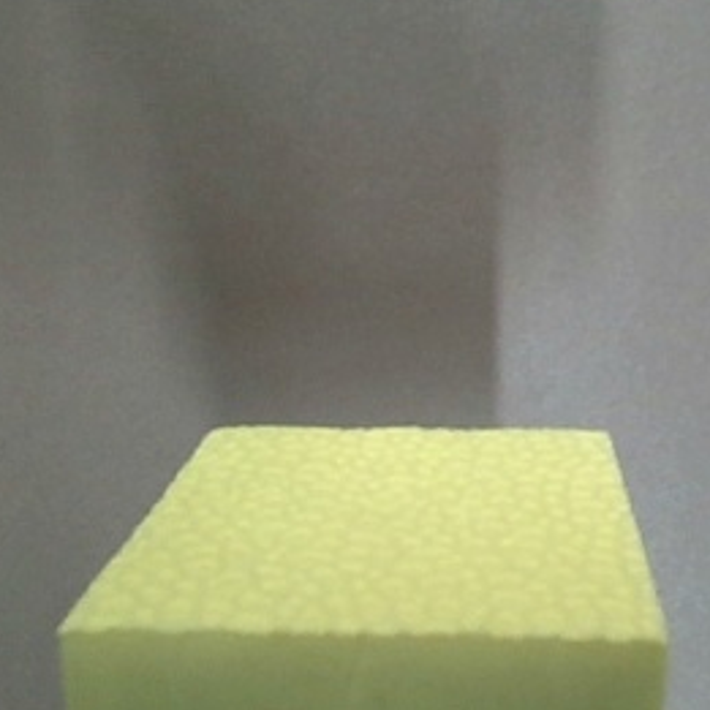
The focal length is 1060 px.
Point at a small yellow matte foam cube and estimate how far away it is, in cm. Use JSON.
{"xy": [365, 662], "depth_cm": 10.0}
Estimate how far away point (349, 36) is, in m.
0.21
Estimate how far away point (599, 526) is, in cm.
12.2
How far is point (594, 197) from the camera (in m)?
0.22
